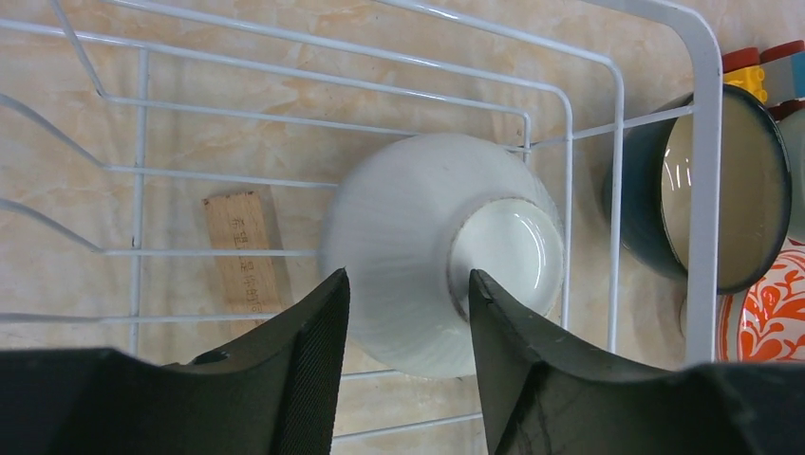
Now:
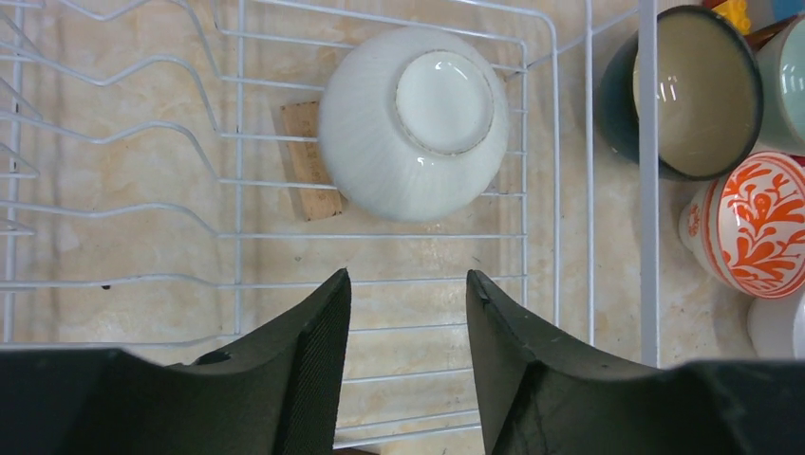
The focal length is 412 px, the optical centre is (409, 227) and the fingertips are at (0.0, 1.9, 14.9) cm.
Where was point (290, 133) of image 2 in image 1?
[218, 239]
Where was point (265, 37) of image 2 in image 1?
[180, 104]
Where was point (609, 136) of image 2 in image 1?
[623, 232]
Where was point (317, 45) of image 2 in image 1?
[260, 117]
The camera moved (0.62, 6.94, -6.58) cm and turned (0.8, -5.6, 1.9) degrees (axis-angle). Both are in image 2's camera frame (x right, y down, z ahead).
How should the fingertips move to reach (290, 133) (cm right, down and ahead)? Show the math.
Same point in image 1: (218, 239)
Lens distortion: small
Corrected for the turn = (218, 239) rotated by (-0.8, 5.6, -1.9) degrees = (265, 250)
Disparity in y = 250 − 133 = 117 px
Pixels from centre = 250 − 227 = 23 px
Depth = (focal length × move down − pixels from centre × move ahead) ÷ disparity = (412 × 6.94 − 23 × (-6.58)) ÷ 117 = (2859.28 − (-151.34)) ÷ 117 = 3010.62 ÷ 117 = 25.7 cm
Right of the camera = (x − centre x) × depth ÷ focal length = (290 − 409) × 25.7 ÷ 412 = -7.4 cm
Down from the camera = (y − centre y) × depth ÷ focal length = (133 − 227) × 25.7 ÷ 412 = -5.9 cm
From the fingertips = (right, down, depth) − fingertips = (-7.4, -5.9, 25.7) − (0.0, 1.9, 14.9) = (-7.4, -7.8, 10.8) cm
Would the fingertips close on that exact spot? no
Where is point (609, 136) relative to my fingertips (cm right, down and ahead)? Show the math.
Same point in image 1: (623, 232)
Lens distortion: small
Corrected for the turn = (623, 232) rotated by (-0.8, 5.6, -1.9) degrees = (677, 230)
Disparity in y = 230 − 136 = 94 px
Pixels from centre = 230 − 227 = 3 px
Depth = (focal length × move down − pixels from centre × move ahead) ÷ disparity = (412 × 6.94 − 3 × (-6.58)) ÷ 94 = (2859.28 − (-19.74)) ÷ 94 = 2879.02 ÷ 94 = 30.6 cm
Right of the camera ≈ 15.0 cm
Down from the camera ≈ -6.9 cm
From the fingertips = (right, down, depth) − fingertips = (15.0, -6.9, 30.6) − (0.0, 1.9, 14.9) = (15.0, -8.8, 15.7) cm
Would the fingertips close on that exact spot? no
